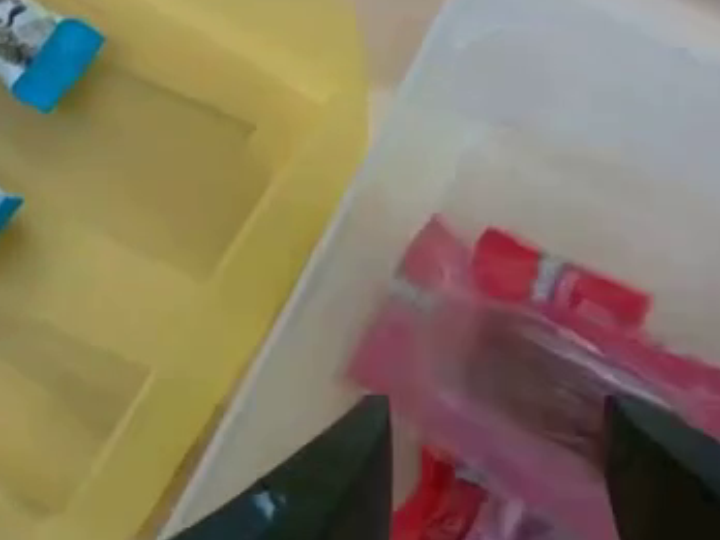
Operator: Along the gripper's pointing direction, how far is the fingertip plane from the yellow tray at [11, 392]?
Robot: 0.107 meters
Operator: does the gripper need to shift left to line up with the yellow tray at [11, 392]
Robot: yes
